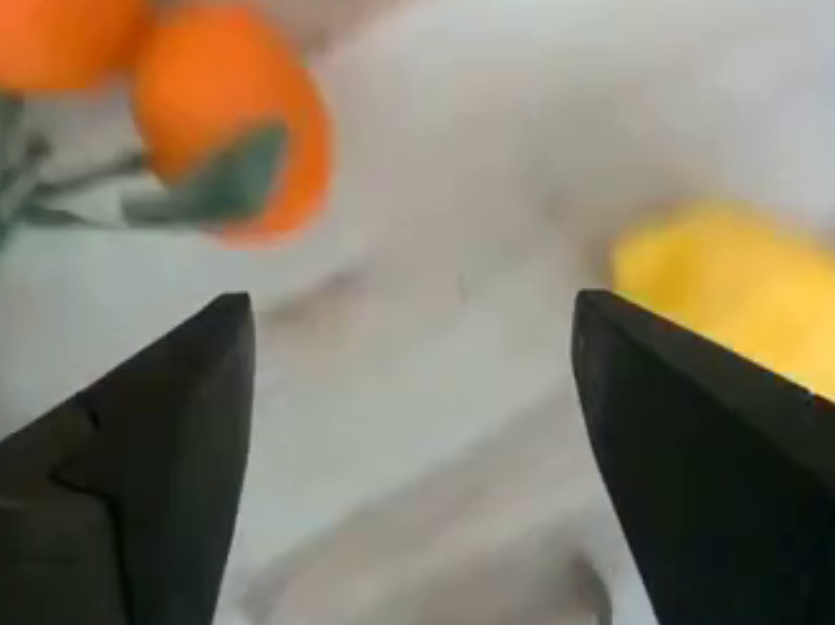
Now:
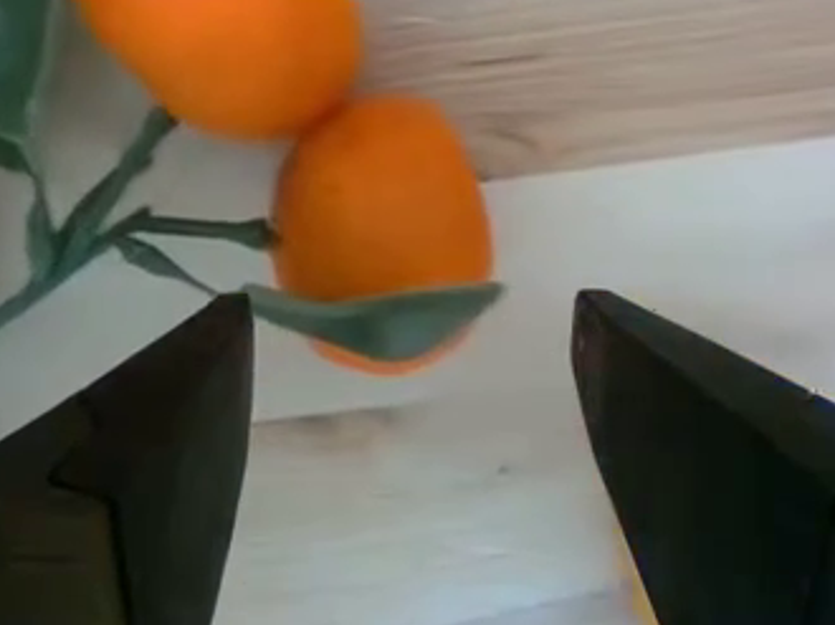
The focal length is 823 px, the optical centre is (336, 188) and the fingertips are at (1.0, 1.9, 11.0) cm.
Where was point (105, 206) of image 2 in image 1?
out of view
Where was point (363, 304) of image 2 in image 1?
[209, 171]
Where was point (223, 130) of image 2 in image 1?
[63, 90]
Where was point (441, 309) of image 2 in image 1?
[265, 141]
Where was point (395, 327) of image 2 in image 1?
[246, 177]
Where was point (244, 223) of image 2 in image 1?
[123, 164]
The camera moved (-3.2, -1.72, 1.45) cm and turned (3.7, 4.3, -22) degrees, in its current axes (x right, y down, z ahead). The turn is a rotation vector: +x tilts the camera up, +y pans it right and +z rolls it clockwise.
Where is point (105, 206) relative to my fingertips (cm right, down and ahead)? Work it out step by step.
In image 1: out of view, so can't triangulate
Estimated depth ≈ 14.8 cm
Right of the camera = (x - centre x) · depth / focal length = (105 - 336) · 14.8 / 823 = -4.2 cm
Down from the camera = (y - centre y) · depth / focal length = (206 - 188) · 14.8 / 823 = 0.3 cm
From the fingertips = (right, down, depth) - fingertips = (-4.2, 0.3, 14.8) - (1.0, 1.9, 11.0) = (-5.2, -1.6, 3.8) cm
Is that point where the fingertips would close? no
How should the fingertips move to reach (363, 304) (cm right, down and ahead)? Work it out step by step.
In image 1: (209, 171)
Lens distortion: small
Corrected for the turn = (209, 171) rotated by (-3.7, -4.3, 22) degrees = (152, 164)
Disparity in x = 152 - 363 = -211 px
Pixels from centre = 152 - 336 = -184 px
Depth = (focal length · move right - pixels from centre · move ahead) / disparity = (823 · (-3.2) - (-184) · 1.45) / (-211) = (-2633.6 - (-266.8)) / (-211) = -2366.8 / (-211) = 11.2 cm
Right of the camera = (x - centre x) · depth / focal length = (363 - 336) · 11.2 / 823 = 0.4 cm
Down from the camera = (y - centre y) · depth / focal length = (304 - 188) · 11.2 / 823 = 1.6 cm
From the fingertips = (right, down, depth) - fingertips = (0.4, 1.6, 11.2) - (1.0, 1.9, 11.0) = (-0.6, -0.3, 0.2) cm
Is that point where the fingertips would close? yes
